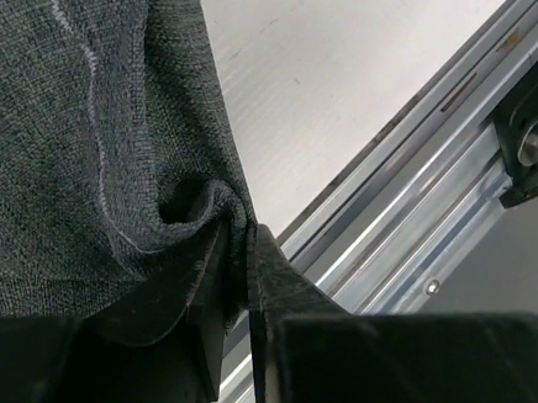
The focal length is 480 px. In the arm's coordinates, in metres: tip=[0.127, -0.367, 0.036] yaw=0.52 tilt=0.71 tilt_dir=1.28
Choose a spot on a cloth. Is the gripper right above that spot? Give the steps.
Cloth: at (48, 162)
Going straight down, the gripper lands at: (237, 230)
Error right in the image ≈ -0.047 m
Error up in the image ≈ 0.028 m
Image right, in the arm's axes = (cos(yaw), sin(yaw)) = (cos(0.52), sin(0.52)) = (0.868, 0.497)
Image up, in the arm's axes = (-sin(yaw), cos(yaw)) = (-0.497, 0.868)
Move = error right · image right + error up · image up = -0.047 · (0.868, 0.497) + 0.028 · (-0.497, 0.868) = (-0.055, 0.001) m
Target = tip + move = (0.127, -0.367) + (-0.055, 0.001) = (0.072, -0.366) m
Distance to move = √((-0.055)² + 0.001²) = 0.055 m
Lined up (within 0.02 m)? 0.055 ≥ 0.02, so no
